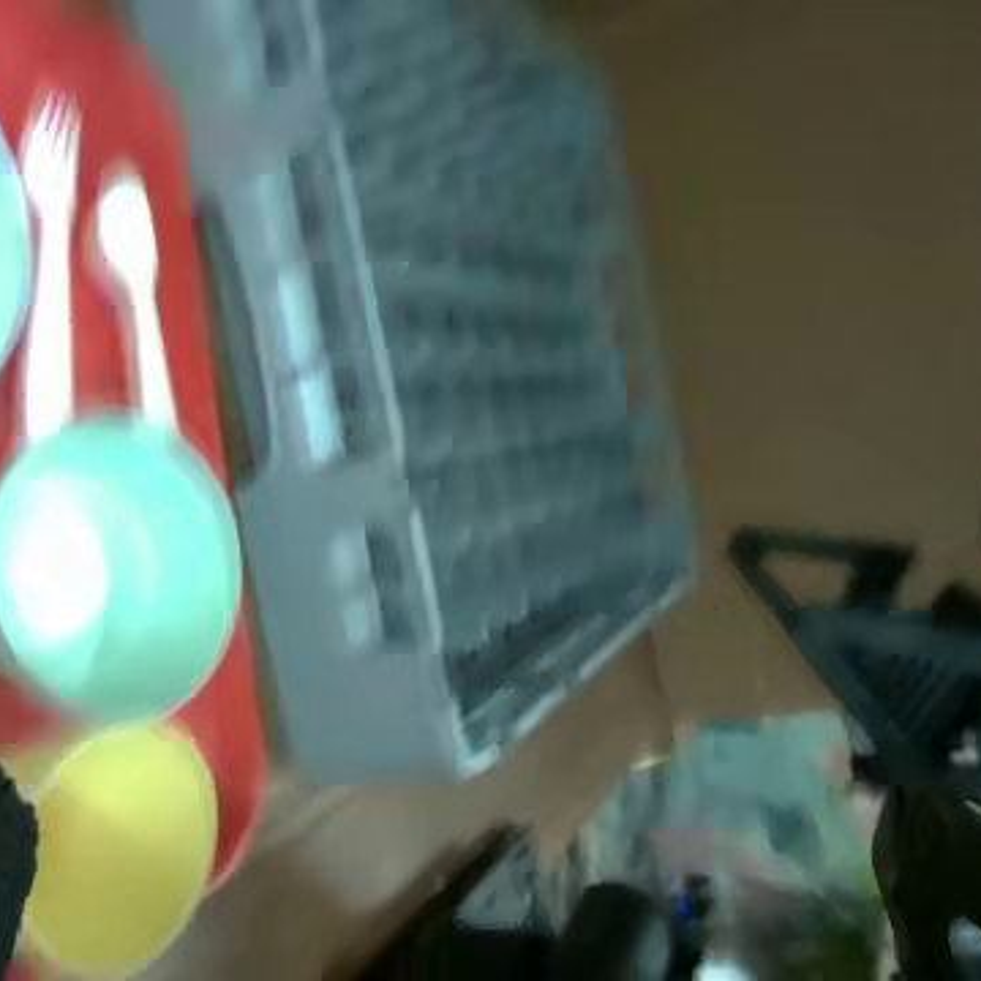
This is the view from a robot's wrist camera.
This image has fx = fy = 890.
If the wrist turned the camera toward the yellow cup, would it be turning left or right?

left

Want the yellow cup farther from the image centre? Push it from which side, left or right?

right

